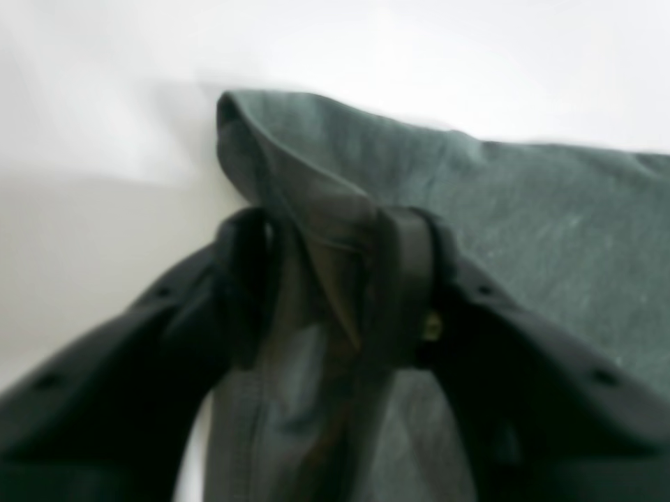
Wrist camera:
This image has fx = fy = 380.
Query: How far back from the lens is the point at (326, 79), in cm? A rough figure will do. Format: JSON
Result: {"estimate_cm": 13}
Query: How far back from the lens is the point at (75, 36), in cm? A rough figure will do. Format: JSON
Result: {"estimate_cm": 12}
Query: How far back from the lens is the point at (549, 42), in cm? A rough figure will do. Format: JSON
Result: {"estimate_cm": 14}
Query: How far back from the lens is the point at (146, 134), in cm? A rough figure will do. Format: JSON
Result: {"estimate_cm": 12}
